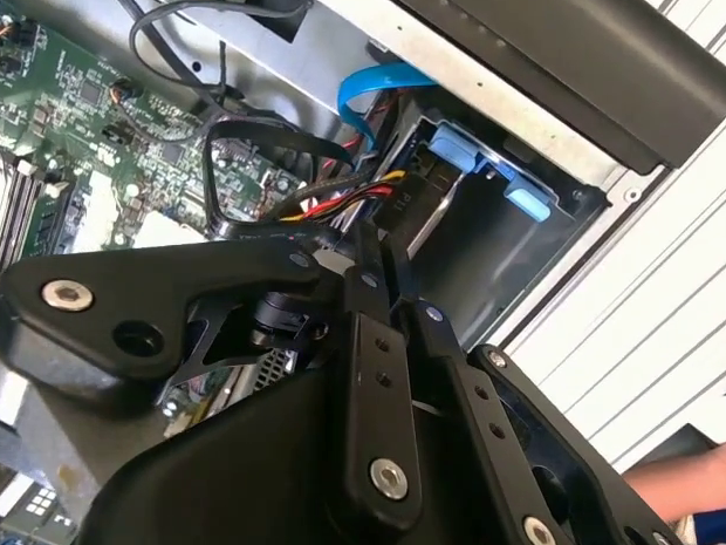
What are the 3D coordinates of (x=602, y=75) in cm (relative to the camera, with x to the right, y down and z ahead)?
(6.9, -5.6, 13.2)

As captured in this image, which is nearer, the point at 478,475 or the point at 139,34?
the point at 478,475

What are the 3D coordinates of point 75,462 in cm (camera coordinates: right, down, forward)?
(-3.9, 2.6, 6.2)

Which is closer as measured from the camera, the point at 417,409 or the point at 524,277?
the point at 417,409

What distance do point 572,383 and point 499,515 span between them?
353 mm

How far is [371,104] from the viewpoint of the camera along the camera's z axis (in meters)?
0.202

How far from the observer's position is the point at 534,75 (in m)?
0.133

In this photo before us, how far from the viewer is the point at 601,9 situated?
127mm

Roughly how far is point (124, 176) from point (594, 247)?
0.293m

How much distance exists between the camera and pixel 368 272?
128mm

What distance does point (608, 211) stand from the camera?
15.1 centimetres

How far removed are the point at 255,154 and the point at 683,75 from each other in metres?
0.235

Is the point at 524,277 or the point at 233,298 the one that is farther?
the point at 524,277

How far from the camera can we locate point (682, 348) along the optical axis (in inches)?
14.01

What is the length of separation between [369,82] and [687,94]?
0.094 m

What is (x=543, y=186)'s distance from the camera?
0.161 m

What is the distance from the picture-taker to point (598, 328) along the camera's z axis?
0.354 metres

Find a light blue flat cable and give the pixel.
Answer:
[376,81]
